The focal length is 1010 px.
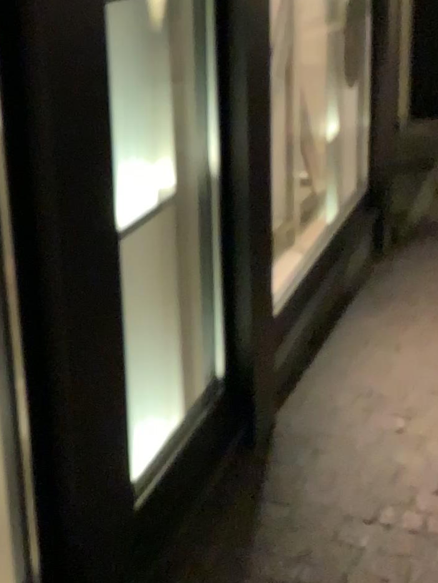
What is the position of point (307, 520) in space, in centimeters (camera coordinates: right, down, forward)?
(21, 56, 256)

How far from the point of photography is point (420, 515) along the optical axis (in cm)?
259

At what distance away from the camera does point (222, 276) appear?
270 cm

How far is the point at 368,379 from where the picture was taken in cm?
338

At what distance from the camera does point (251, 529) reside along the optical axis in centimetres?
251

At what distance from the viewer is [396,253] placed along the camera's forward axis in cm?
473

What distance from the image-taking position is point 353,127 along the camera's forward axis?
4596 millimetres

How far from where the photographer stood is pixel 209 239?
2658 mm

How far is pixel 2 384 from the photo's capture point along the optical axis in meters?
1.76

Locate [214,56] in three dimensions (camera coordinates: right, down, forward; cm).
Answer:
(-1, -59, 250)

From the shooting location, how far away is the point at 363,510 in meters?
2.60

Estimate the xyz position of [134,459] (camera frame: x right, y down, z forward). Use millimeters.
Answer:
(-209, 408, 2498)
